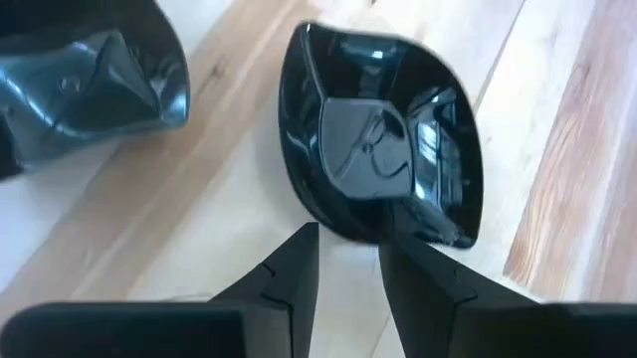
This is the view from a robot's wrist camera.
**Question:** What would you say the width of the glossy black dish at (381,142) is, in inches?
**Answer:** 3.2 inches

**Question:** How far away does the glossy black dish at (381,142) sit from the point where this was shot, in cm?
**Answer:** 12.0 centimetres

